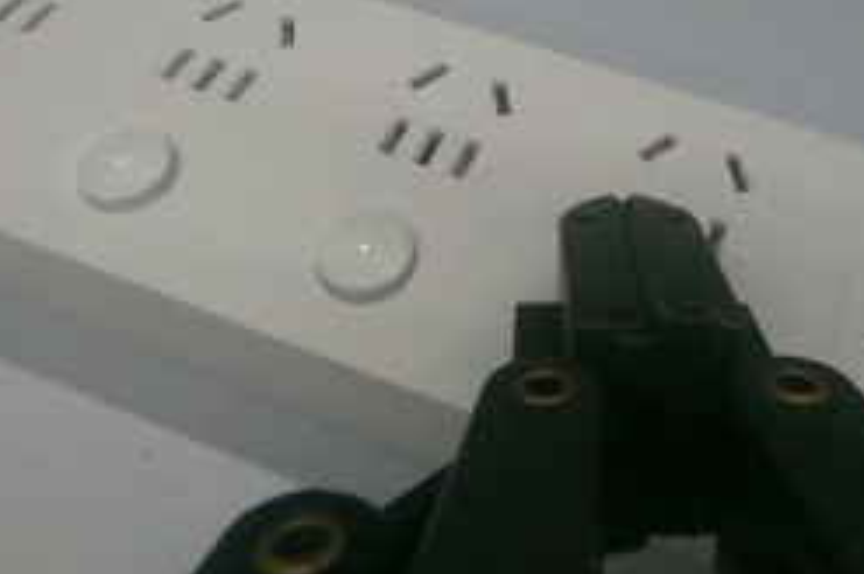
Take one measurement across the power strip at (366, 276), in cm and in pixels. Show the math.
True span ≈ 7.1 cm
Edge pixels: (325, 414), (443, 22)
Apparent span = √((443 - 325)² + (414 - 22)²) = 409 px
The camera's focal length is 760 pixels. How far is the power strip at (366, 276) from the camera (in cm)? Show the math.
Depth = focal length × true span / apparent span = 760 × 7.1 / 409 = 13.2 cm
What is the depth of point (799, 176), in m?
0.124
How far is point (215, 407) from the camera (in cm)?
13.1
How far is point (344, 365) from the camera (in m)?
0.104
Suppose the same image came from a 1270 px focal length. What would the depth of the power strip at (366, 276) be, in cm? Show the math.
Depth = focal length × true span / apparent span = 1270 × 7.1 / 409 = 22.0 cm
